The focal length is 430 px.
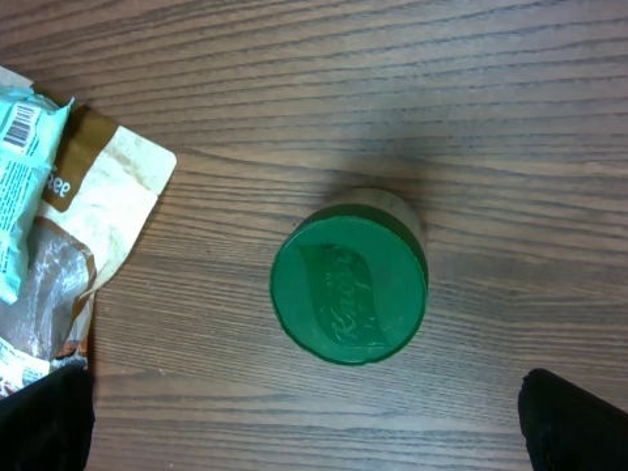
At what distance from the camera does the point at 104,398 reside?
32.9 cm

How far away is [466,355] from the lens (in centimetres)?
25.4

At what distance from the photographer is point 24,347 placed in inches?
11.26

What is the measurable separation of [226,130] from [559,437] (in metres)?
0.227

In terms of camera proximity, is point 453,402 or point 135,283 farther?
point 135,283

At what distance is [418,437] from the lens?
27.4cm

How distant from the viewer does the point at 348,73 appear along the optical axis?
0.233 meters

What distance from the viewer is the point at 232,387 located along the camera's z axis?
0.980ft

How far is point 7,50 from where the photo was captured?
0.917ft

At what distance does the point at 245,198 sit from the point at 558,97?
0.180m

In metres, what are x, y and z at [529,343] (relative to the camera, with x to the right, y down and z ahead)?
(0.125, 0.063, 0.244)

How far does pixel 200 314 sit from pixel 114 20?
0.637ft

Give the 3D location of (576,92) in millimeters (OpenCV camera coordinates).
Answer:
(132, -72, 210)

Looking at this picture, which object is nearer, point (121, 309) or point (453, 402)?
point (453, 402)

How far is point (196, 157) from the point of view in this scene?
265mm

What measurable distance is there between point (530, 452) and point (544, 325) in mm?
171

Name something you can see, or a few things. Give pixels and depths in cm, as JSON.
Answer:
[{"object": "counter", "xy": [582, 105], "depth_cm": 21.1}]
